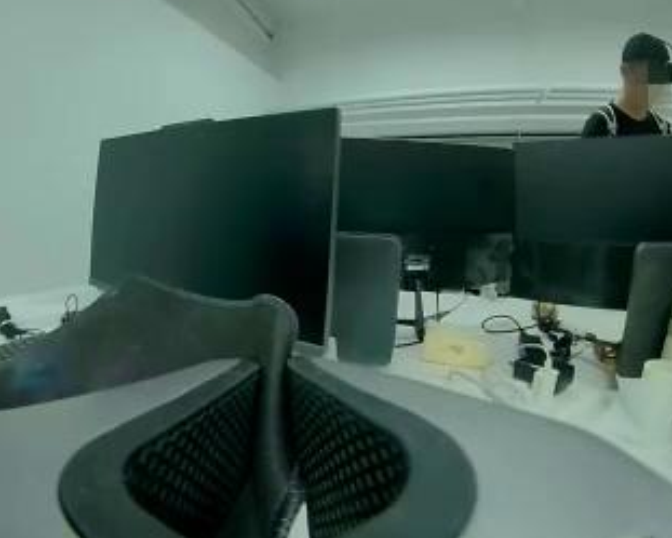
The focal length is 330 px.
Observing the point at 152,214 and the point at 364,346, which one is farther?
the point at 364,346

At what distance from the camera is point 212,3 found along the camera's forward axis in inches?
88.96

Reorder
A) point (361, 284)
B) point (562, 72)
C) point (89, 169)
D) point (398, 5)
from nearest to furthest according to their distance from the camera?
point (361, 284)
point (89, 169)
point (562, 72)
point (398, 5)

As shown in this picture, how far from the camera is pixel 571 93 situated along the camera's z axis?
240.3cm

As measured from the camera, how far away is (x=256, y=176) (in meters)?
0.422

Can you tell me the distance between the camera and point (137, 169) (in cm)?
50.6

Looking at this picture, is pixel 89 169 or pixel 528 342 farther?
pixel 89 169

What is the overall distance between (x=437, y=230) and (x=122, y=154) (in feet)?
2.410

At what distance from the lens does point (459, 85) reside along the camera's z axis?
2.789 m

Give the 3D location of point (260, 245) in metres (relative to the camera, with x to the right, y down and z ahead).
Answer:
(-0.102, -0.031, 0.432)

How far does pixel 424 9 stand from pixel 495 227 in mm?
3260

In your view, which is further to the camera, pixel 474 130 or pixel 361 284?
pixel 474 130

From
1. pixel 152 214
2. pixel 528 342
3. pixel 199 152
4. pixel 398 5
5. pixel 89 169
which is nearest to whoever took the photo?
pixel 199 152

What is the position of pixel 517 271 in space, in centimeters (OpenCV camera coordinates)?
(42.5, 1.7, 74.6)

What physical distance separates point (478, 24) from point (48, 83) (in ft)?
12.044

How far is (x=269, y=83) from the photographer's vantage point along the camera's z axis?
3.226 metres

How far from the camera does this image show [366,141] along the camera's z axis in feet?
2.350

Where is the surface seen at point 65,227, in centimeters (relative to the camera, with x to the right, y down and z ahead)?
(-140.7, -15.9, 134.3)

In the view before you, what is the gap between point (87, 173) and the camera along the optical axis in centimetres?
141.4

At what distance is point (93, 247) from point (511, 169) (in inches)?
40.68

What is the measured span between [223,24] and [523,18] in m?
3.023

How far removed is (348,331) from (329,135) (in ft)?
1.213

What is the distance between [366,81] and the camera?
3080 mm
